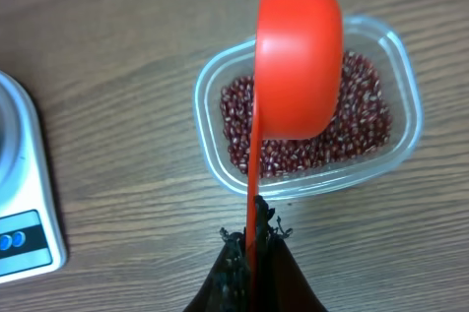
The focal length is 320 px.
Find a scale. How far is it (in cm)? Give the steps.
Pixel: (7, 241)
Edge pixels: (9, 76), (9, 280)
Size in the image = 280 - 76 = 204 px
True size ≈ 19.9 cm
Distance = focal length × true size / size in the image = 320 × 19.9 / 204 = 31.2 cm
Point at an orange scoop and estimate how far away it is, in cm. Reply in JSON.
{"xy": [301, 32], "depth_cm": 9.9}
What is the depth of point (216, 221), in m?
0.302
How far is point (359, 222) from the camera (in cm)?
28.8
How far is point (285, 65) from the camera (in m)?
0.098
